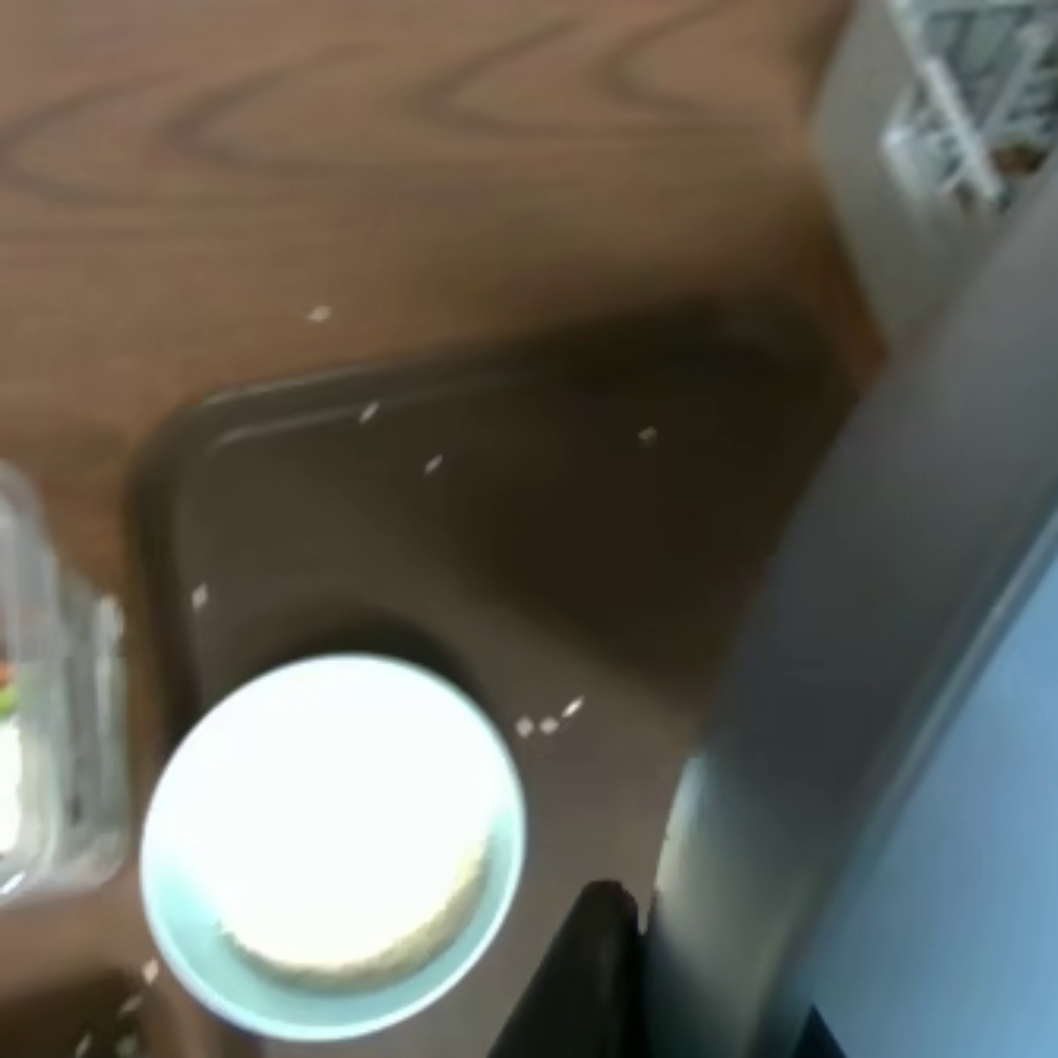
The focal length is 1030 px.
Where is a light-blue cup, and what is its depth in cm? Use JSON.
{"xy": [295, 1012], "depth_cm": 33.0}
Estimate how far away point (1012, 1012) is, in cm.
12.9
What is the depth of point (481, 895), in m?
0.348
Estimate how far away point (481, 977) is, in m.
0.366
